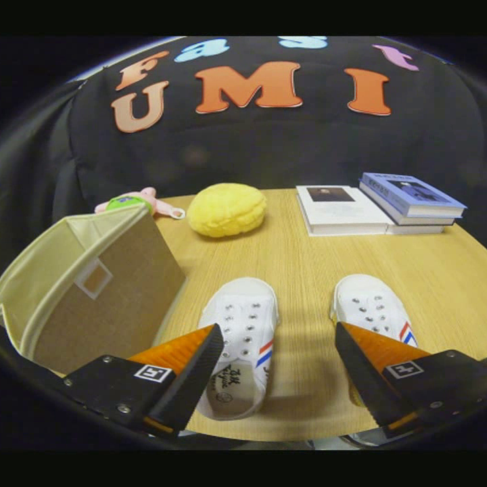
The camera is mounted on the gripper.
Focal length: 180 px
**Question:** how wide would u say the yellow round plush is
Use m. No need to be exact. Format: JSON
**Answer:** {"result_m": 0.09}

**Question:** How long is it, the yellow round plush? Use m. No need to be exact. Format: JSON
**Answer:** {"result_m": 0.13}

**Question:** camera to the yellow round plush distance pls
Use m. No need to be exact. Format: JSON
**Answer:** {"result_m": 0.29}

**Question:** distance from camera to the white book at (x=339, y=212)? Use m. No need to be exact. Format: JSON
**Answer:** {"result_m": 0.34}

**Question:** what is distance of the white shoe at (x=366, y=306) to the camera
Use m. No need to be exact. Format: JSON
**Answer:** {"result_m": 0.16}

